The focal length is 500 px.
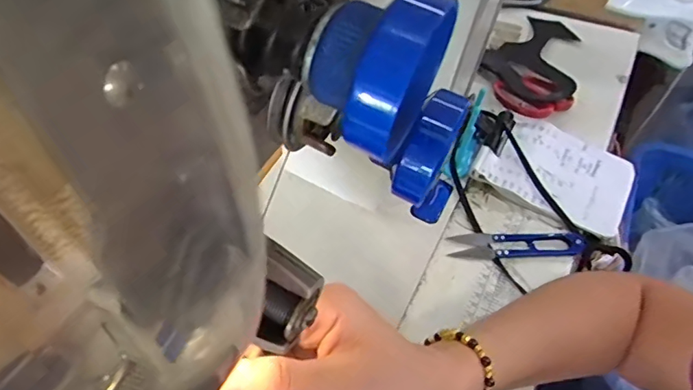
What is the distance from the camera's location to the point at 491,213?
1.643ft

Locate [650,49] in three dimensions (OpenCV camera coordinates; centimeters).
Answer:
(44.9, -21.4, 74.3)

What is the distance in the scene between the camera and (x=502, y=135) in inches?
20.90

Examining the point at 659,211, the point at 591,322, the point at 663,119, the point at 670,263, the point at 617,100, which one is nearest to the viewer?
the point at 591,322

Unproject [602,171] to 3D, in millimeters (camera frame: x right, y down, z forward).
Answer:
(268, -25, 527)

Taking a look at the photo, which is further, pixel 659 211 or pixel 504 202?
pixel 659 211

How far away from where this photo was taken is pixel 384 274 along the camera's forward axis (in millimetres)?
461

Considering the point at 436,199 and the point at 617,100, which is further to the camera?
the point at 617,100

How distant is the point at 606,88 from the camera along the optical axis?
61.0 centimetres

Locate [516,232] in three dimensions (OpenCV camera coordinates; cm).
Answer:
(16.3, 3.6, 48.2)

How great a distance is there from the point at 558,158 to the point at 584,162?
2.7cm

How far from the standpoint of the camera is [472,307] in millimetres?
440

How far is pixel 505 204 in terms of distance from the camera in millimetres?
506

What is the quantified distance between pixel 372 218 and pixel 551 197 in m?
0.179

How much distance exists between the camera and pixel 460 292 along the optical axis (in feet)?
1.477

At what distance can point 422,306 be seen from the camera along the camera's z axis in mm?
444

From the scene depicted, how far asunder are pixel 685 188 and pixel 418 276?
2.081 ft

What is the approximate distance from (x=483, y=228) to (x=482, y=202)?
3.5 centimetres

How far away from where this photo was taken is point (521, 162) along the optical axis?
512 millimetres

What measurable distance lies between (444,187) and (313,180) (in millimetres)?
133

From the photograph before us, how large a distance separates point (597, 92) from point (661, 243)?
278 millimetres

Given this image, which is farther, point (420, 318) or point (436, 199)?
point (436, 199)

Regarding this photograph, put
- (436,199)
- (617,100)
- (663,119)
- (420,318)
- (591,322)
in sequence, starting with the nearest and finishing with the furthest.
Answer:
(591,322), (420,318), (436,199), (617,100), (663,119)
